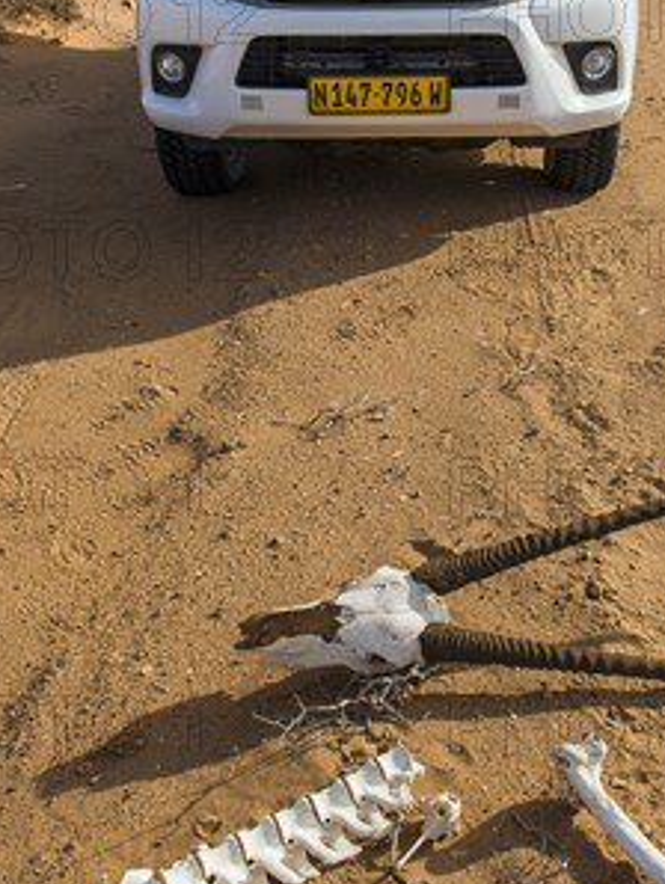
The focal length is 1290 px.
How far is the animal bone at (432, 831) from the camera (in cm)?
232.6
